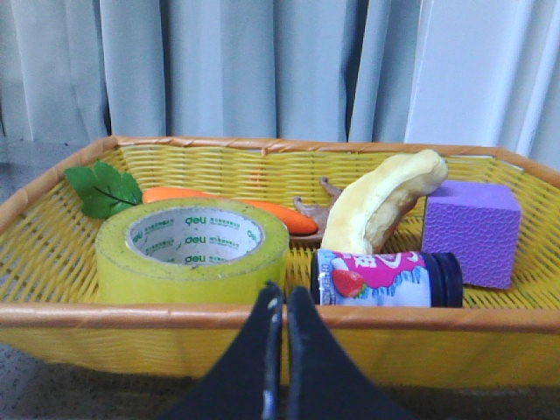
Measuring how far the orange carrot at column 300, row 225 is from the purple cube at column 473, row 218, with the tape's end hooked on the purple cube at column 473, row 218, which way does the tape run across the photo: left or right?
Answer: Left.
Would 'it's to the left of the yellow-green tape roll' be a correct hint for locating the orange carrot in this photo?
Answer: No.
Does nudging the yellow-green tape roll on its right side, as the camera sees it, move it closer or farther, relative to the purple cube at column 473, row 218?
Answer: Farther.
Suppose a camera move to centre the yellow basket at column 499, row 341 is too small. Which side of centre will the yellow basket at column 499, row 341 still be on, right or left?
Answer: Right.
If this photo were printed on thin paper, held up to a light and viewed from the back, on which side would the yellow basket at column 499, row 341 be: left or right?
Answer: Left.
